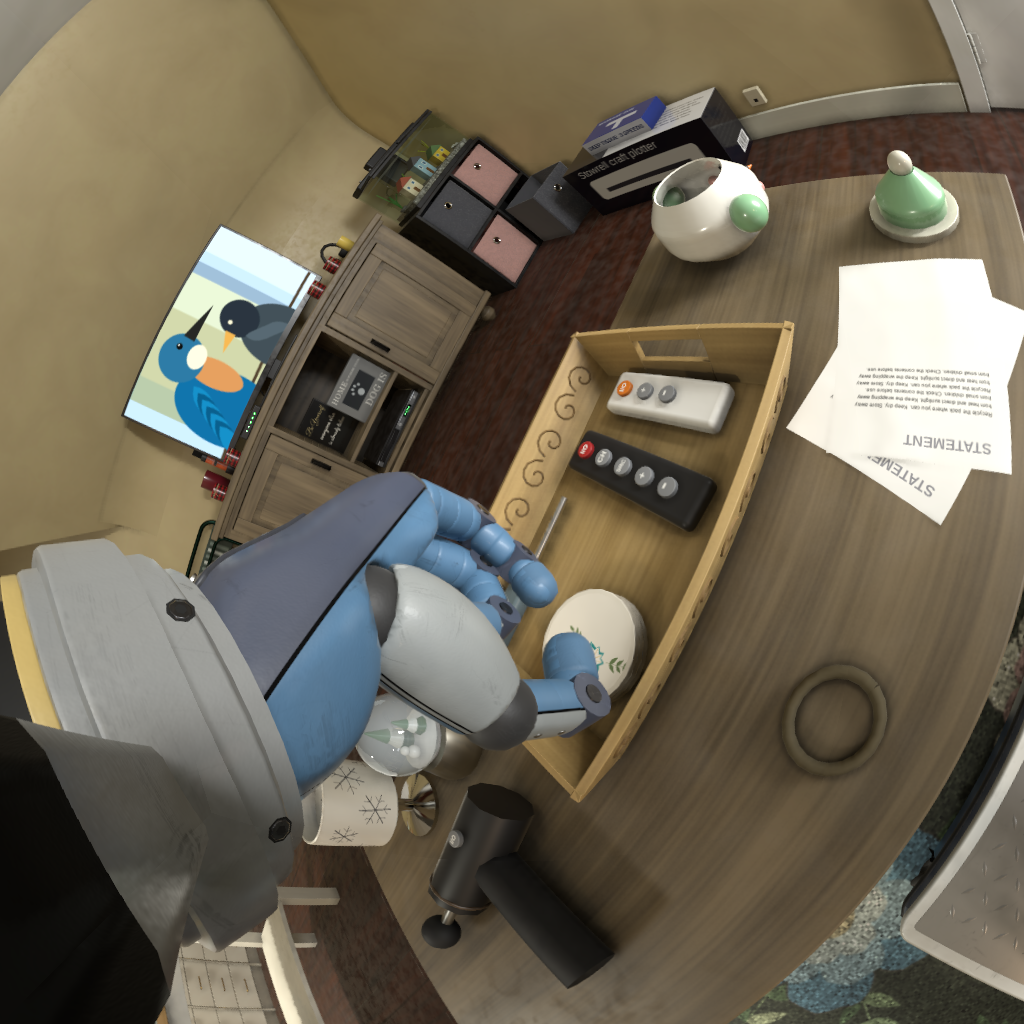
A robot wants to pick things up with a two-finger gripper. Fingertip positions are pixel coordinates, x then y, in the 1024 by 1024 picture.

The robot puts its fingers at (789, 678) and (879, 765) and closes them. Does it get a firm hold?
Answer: Yes

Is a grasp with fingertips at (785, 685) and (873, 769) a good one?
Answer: Yes

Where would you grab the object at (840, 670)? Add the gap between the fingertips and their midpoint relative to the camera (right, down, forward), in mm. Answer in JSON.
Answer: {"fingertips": [[815, 653], [849, 790]], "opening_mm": 90, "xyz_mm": [190, 123, 194]}

